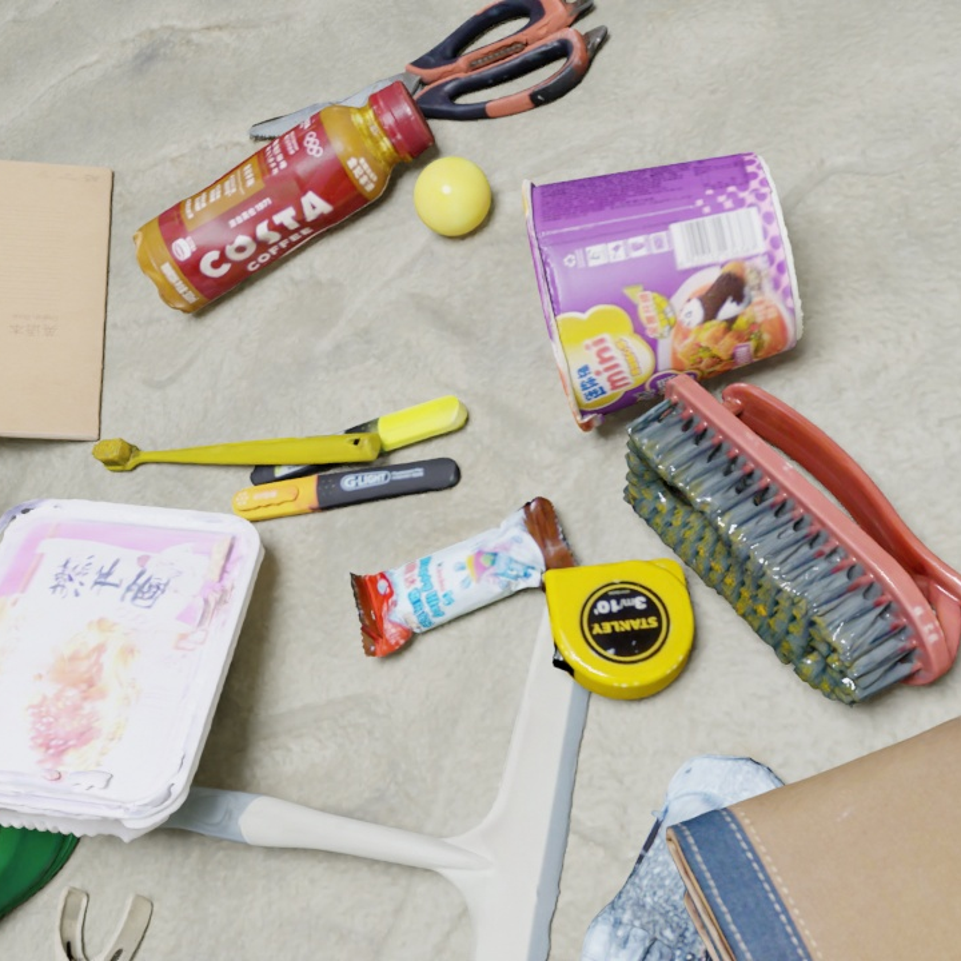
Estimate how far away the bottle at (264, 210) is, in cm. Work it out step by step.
Edge pixels: (150, 280), (420, 108)
Real size ~ 17.9 cm
Size in the image = sqrt((420 - 150)**2 + (280 - 108)**2) = 320 px
Focal length ~ 1220 px
Depth = focal length * real size / size in the image = 1220 * 17.9 / 320 = 68.2 cm
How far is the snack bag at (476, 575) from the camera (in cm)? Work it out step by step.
Edge pixels: (359, 620), (564, 535)
Real size ~ 10.0 cm
Size in the image = sqrt((564 - 359)**2 + (620 - 535)**2) = 222 px
Depth = focal length * real size / size in the image = 1220 * 10.0 / 222 = 55.0 cm
